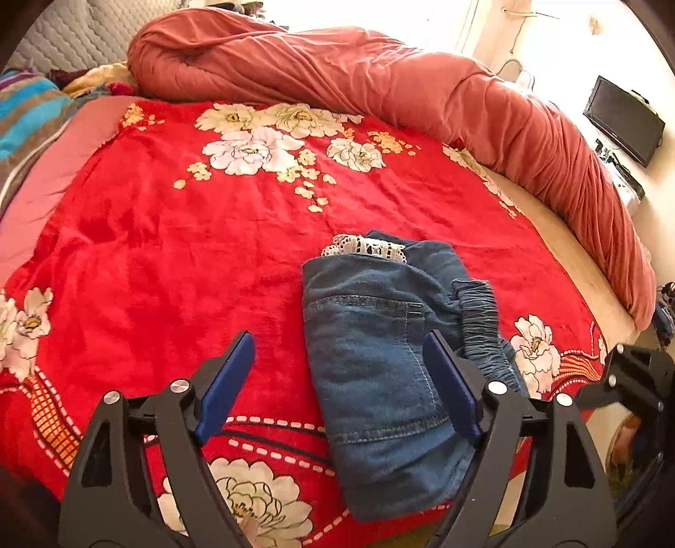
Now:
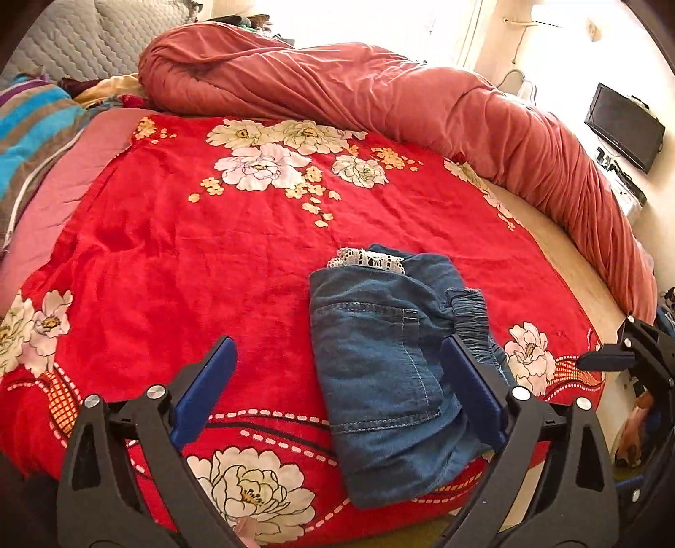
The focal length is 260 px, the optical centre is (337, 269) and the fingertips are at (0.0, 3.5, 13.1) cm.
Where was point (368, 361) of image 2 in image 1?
[369, 361]
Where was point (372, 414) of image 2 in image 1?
[374, 422]
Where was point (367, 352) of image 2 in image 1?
[367, 352]
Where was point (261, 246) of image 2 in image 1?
[250, 233]
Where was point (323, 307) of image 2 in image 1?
[318, 300]
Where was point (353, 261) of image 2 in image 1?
[350, 249]
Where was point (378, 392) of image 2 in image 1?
[380, 396]
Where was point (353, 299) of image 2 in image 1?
[351, 291]
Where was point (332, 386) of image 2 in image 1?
[329, 391]
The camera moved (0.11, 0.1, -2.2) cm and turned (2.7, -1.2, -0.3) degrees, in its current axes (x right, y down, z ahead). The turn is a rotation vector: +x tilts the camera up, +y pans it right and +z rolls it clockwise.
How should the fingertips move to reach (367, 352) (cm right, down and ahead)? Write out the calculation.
Match in image 1: (367, 352)
Lens distortion: small
With the camera's turn undone = (367, 352) rotated by (-2.7, 1.2, 0.3) degrees = (373, 366)
Shift in y = 366 - 352 = 14 px
Pixels from centre = 366 - 269 = 97 px
Depth = (focal length × move down - pixels from centre × move ahead) / shift = (260 × 0.1 - 97 × (-2.2)) / 14 = (26 - (-213.4)) / 14 = 239.4 / 14 = 17.1 cm
Right of the camera ≈ 2.1 cm
Down from the camera ≈ 5.7 cm
From the fingertips = (right, down, depth) - fingertips = (2.1, 5.7, 17.1) - (0.0, 3.5, 13.1) = (2.1, 2.2, 4.0) cm
Between the fingers? no
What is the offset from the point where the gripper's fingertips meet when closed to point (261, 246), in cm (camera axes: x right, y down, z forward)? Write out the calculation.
Match in image 1: (250, 233)
Lens distortion: small
With the camera's turn undone = (250, 233) rotated by (-2.7, 1.2, 0.3) degrees = (257, 245)
Shift in x = 257 - 261 = -4 px, too small to triangulate
Depth by eye ≈ 27.4 cm
Right of the camera ≈ -8.2 cm
Down from the camera ≈ -2.5 cm
From the fingertips = (right, down, depth) - fingertips = (-8.2, -2.5, 27.4) - (0.0, 3.5, 13.1) = (-8.2, -6.0, 14.3) cm
Between the fingers? no
